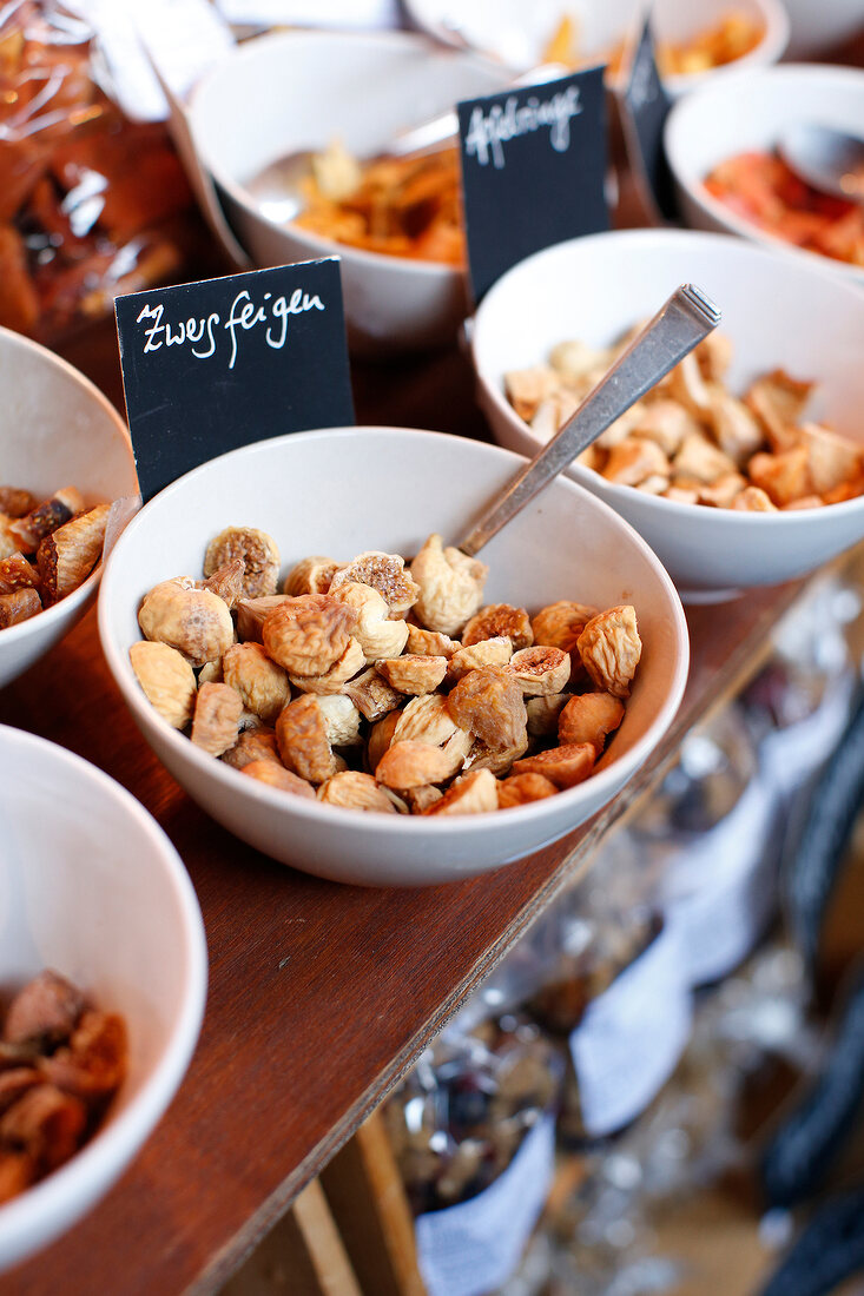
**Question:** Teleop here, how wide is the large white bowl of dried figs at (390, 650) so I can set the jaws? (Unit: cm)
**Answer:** Looks like 19.1 centimetres.

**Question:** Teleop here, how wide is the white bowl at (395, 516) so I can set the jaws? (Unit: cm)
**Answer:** Looks like 20.0 centimetres.

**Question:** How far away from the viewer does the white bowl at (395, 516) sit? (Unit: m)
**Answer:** The depth is 0.559 metres.

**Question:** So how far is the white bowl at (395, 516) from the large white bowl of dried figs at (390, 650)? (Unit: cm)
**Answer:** They're about 7.4 centimetres apart.

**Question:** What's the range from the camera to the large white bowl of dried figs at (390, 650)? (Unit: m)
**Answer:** Somewhere near 0.504 metres.

